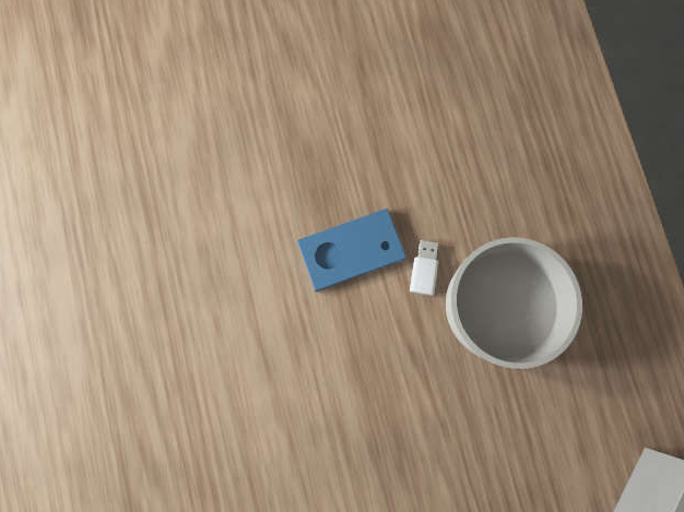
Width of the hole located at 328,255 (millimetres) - 18 mm
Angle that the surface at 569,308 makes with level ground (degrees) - 86 deg
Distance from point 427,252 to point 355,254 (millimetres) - 48 mm
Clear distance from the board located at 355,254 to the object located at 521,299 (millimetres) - 32 mm
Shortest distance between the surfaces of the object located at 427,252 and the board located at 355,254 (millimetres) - 6 mm
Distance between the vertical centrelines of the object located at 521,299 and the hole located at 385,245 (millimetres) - 87 mm
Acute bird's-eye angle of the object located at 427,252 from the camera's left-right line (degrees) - 80 deg
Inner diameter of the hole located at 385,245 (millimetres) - 6 mm
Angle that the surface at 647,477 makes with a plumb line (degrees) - 0 deg
